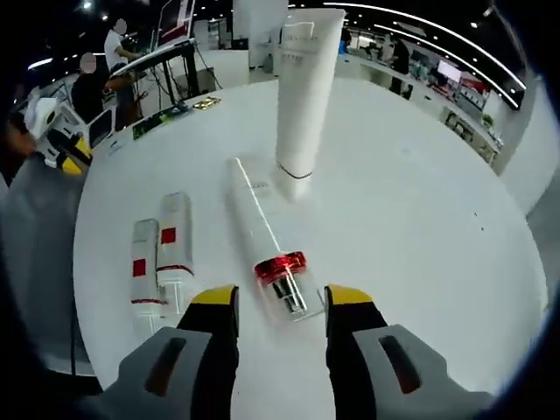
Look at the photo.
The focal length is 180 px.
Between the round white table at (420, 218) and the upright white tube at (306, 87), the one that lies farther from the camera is the round white table.
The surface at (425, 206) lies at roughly 0.214 m from the camera.
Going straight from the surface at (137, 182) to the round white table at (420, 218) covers 0.404 m.
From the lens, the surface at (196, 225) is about 0.179 m away.
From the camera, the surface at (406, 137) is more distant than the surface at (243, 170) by 0.111 m.
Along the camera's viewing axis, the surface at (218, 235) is 0.173 m out.
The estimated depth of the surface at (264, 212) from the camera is 0.193 m.
